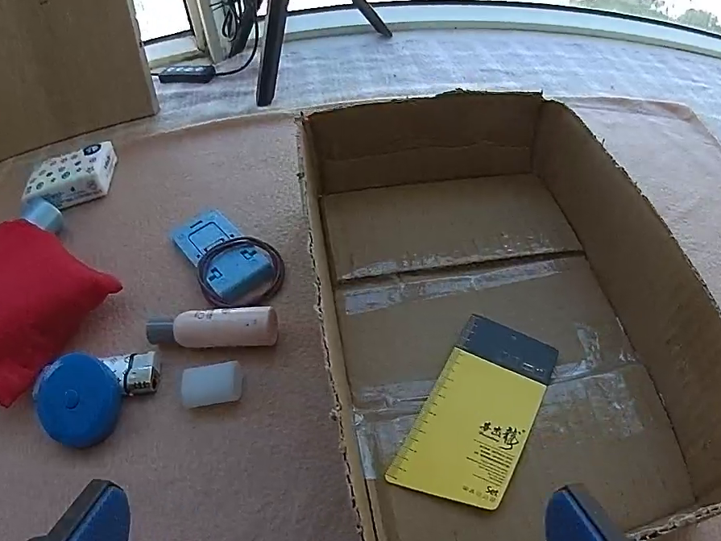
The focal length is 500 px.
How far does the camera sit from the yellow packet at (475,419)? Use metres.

0.215 metres

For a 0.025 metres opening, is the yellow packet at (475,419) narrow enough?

No

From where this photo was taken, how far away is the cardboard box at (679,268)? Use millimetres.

190 millimetres

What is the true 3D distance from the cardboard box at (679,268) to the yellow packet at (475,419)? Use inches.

4.8 inches

